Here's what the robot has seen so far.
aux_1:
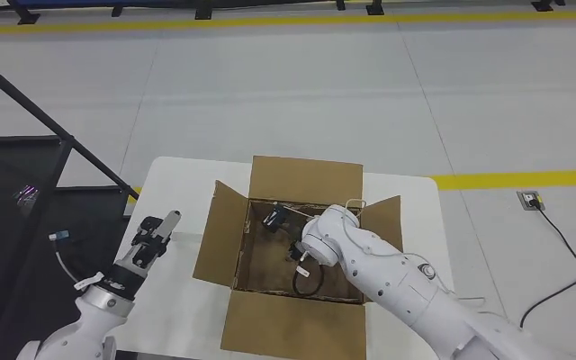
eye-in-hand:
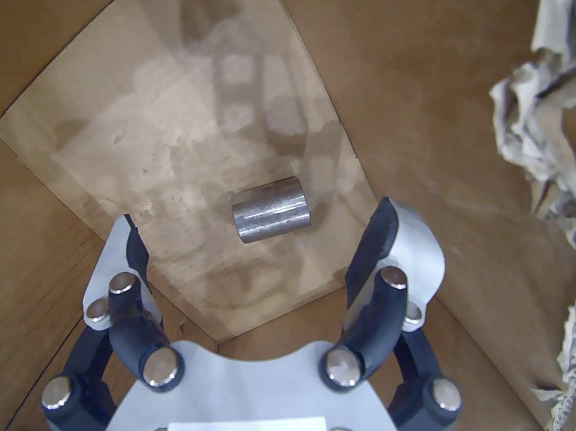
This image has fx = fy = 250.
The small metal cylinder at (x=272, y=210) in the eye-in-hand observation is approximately 57 millimeters in width.
